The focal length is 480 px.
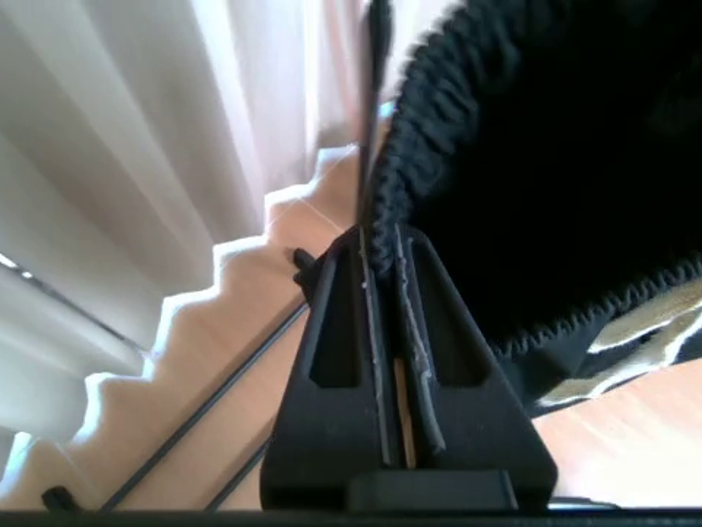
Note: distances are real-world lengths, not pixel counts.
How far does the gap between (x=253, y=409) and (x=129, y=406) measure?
275mm

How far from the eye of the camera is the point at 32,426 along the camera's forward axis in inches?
34.96

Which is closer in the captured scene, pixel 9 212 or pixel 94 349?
pixel 9 212

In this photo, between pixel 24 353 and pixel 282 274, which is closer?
pixel 24 353

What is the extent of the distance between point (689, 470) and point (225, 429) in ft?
3.559

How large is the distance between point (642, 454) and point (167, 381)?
3.729 feet

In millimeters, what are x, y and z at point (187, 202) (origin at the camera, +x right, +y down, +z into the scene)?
(-298, -111, 862)

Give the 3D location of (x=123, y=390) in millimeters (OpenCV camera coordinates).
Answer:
(-510, 284, 1053)

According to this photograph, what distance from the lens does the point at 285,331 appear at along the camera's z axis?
1.131 metres

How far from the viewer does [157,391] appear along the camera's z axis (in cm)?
105.7

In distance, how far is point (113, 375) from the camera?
3.431ft

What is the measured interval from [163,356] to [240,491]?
346mm

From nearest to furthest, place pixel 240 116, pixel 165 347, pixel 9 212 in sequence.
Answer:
pixel 9 212 → pixel 240 116 → pixel 165 347

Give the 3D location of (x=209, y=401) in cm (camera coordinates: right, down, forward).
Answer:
(-31.5, 30.8, 105.3)

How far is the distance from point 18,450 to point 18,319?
0.422 meters

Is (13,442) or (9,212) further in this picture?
(13,442)

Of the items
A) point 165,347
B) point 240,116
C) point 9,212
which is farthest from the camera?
point 165,347

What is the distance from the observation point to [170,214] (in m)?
0.844

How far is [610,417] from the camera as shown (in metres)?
1.189

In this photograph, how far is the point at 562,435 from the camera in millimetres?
1170

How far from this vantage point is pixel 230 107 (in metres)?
0.778

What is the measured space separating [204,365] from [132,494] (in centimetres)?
29.2

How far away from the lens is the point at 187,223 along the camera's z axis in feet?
2.943
